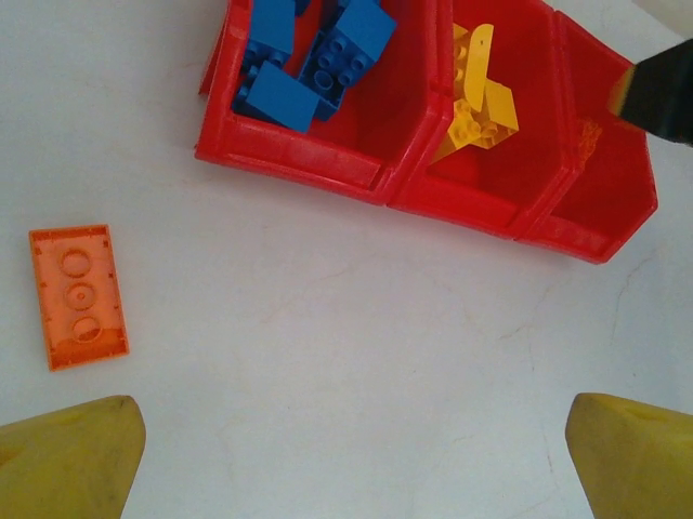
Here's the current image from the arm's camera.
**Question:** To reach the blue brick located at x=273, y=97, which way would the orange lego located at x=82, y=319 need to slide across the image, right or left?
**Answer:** right

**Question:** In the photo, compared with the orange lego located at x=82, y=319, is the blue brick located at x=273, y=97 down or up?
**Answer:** up

